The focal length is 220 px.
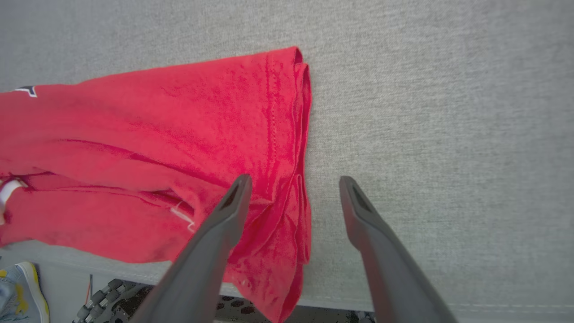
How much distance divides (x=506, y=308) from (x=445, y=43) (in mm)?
138

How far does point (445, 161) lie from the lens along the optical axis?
10.8 cm

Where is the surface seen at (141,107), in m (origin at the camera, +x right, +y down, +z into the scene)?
(-0.100, -0.036, 0.150)

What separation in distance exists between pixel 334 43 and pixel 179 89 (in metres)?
0.102

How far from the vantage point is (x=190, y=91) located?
0.143 metres

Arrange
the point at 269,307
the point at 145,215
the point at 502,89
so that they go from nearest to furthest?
1. the point at 502,89
2. the point at 269,307
3. the point at 145,215

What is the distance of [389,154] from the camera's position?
4.53 inches

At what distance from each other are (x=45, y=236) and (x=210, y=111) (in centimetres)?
19.4

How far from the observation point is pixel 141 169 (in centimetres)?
15.2

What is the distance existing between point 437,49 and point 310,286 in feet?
0.487

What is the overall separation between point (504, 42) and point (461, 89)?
0.102 feet

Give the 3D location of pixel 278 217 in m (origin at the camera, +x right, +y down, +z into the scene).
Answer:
(-0.004, 0.034, 0.129)

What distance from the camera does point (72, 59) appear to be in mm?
185

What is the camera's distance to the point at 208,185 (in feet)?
0.469

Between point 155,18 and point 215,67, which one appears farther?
point 155,18

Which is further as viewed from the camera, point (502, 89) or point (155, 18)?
point (155, 18)

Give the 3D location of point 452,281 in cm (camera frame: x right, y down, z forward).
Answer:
(8.6, 6.3, 11.0)

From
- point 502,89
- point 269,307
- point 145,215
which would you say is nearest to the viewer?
point 502,89

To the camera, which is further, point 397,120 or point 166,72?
point 166,72

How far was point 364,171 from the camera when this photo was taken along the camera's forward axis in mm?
119

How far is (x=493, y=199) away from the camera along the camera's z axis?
4.03 inches

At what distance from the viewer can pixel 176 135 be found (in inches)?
5.81

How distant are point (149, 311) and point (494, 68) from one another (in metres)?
0.165
